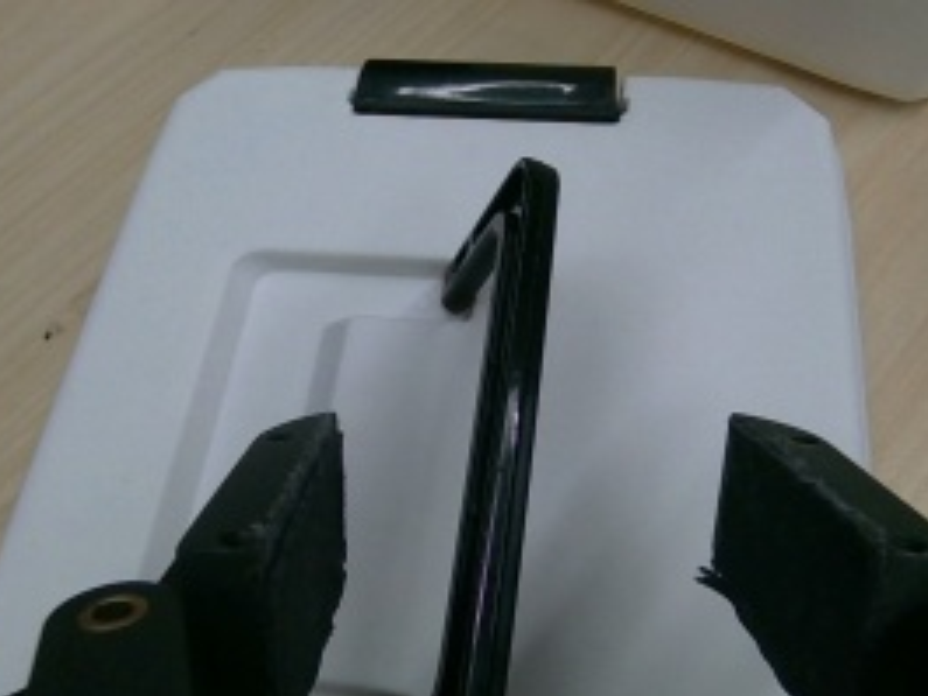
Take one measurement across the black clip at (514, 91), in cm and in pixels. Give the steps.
Physical size: about 6.8 cm
Edge pixels: (355, 87), (621, 94)
Size in the image = sqrt((621 - 355)^2 + (94 - 87)^2) = 266 px
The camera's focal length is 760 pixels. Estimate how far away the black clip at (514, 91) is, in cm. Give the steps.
Distance = focal length * physical size / size in the image = 760 * 6.8 / 266 = 19.4 cm
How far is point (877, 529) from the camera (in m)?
0.07
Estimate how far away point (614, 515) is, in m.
0.15
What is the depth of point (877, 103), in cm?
21.7
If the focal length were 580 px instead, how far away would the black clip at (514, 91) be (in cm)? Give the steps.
Distance = focal length * physical size / size in the image = 580 * 6.8 / 266 = 14.8 cm
